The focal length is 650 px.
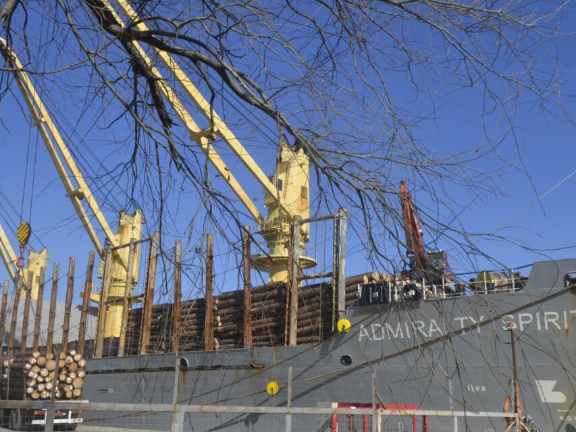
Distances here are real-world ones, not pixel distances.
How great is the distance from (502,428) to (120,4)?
8112 millimetres

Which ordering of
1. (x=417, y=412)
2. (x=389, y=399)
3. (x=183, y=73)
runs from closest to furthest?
(x=183, y=73) → (x=417, y=412) → (x=389, y=399)

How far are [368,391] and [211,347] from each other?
3391 mm

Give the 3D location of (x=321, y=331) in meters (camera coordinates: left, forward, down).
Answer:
(-0.62, 11.98, 2.12)

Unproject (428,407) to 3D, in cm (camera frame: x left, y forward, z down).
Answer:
(-247, 1135, 337)

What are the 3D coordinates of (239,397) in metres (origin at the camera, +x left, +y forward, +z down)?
(0.97, 13.18, 3.65)

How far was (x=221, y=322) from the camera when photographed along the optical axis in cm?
1619

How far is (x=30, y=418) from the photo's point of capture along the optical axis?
42.8ft

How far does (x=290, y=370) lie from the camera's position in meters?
6.31

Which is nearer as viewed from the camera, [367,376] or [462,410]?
[462,410]

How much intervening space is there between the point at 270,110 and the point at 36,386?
46.3ft

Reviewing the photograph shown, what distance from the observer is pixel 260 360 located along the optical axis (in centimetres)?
1334

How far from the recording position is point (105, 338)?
71.1ft

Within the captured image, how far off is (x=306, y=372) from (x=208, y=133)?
9615 millimetres

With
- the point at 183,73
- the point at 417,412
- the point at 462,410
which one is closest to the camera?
the point at 183,73

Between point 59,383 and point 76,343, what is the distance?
5201mm

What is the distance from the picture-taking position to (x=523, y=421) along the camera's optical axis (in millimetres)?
8364

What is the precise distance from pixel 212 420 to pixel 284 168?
31.9 feet

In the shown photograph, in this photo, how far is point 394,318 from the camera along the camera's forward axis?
38.9 feet

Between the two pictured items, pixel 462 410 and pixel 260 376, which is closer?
pixel 462 410

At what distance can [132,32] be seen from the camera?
11.9 ft

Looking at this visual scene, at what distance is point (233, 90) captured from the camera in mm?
3516
